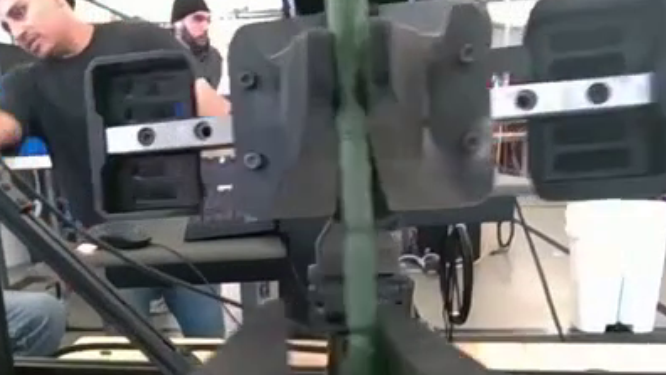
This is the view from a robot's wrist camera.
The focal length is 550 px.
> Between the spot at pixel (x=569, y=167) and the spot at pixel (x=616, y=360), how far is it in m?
0.45
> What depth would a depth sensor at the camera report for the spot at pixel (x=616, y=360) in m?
0.55
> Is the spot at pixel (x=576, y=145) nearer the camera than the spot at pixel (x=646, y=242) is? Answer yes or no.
yes
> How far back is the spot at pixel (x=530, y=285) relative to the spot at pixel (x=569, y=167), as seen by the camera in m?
3.00
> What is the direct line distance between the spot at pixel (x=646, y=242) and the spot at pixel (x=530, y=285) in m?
0.76
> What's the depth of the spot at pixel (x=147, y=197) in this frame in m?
0.19
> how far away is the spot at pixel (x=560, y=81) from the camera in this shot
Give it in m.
0.18
